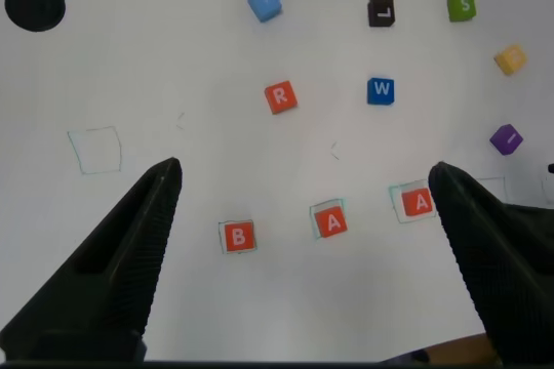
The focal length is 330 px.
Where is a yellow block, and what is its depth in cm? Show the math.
Pixel: (511, 58)
Edges: (500, 67), (523, 51)
Span in the image = √((523 − 500)² + (67 − 51)²) = 28 px
Physical span ≈ 3.6 cm
Depth = focal length × physical span / span in the image = 330 × 3.6 / 28 = 42.4 cm
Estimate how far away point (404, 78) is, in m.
0.434
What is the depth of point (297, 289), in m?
0.390
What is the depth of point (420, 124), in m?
0.433
